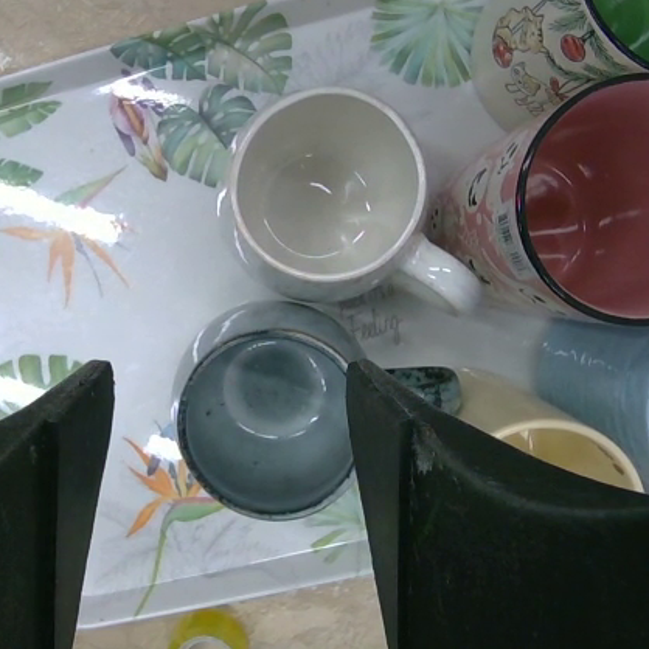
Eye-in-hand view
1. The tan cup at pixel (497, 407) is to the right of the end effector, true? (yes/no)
yes
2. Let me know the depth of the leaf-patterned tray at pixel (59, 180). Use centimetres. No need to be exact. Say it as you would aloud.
thirty-four centimetres
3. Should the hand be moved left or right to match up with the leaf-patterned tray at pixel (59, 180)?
left
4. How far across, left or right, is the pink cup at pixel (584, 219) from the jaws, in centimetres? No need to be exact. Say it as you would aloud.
right seventeen centimetres
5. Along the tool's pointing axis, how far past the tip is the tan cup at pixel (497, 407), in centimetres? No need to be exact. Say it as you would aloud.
five centimetres
